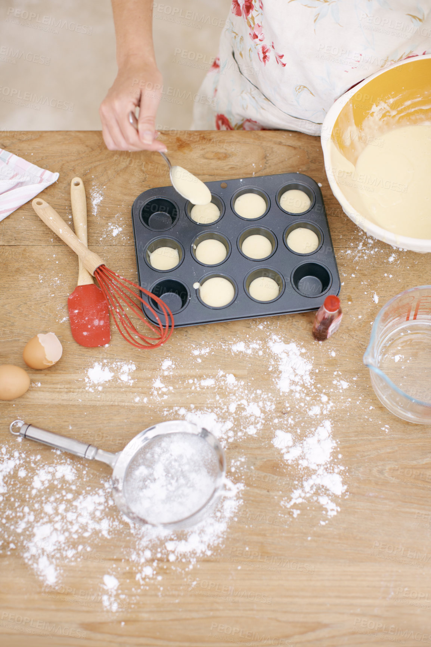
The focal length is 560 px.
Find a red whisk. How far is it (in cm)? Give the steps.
Position in the image: (113, 286)
Endpoints: (34, 199), (164, 343)
Size in the image = sqrt((164 - 34)**2 + (343 - 199)**2) = 194 px
True size ~ 24.7 cm
Distance from the camera = focal length * true size / size in the image = 560 * 24.7 / 194 = 71.3 cm
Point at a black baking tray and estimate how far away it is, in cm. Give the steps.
Position in the image: (237, 268)
Endpoints: (136, 248), (334, 254)
Size in the image = sqrt((334 - 136)**2 + (254 - 248)**2) = 198 px
True size ~ 25.9 cm
Distance from the camera = focal length * true size / size in the image = 560 * 25.9 / 198 = 73.3 cm
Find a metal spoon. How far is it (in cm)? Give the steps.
Position in the image: (182, 175)
Endpoints: (129, 113), (206, 204)
Size in the image = sqrt((206 - 129)**2 + (204 - 113)**2) = 119 px
True size ~ 15.7 cm
Distance from the camera = focal length * true size / size in the image = 560 * 15.7 / 119 = 73.9 cm
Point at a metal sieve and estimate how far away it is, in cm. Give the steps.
Position in the image: (154, 463)
Endpoints: (11, 432), (220, 486)
Size in the image = sqrt((220 - 11)**2 + (486 - 432)**2) = 216 px
True size ~ 24.5 cm
Distance from the camera = focal length * true size / size in the image = 560 * 24.5 / 216 = 63.5 cm
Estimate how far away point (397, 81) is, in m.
0.707
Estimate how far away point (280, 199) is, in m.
0.756
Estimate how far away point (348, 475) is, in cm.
63.9
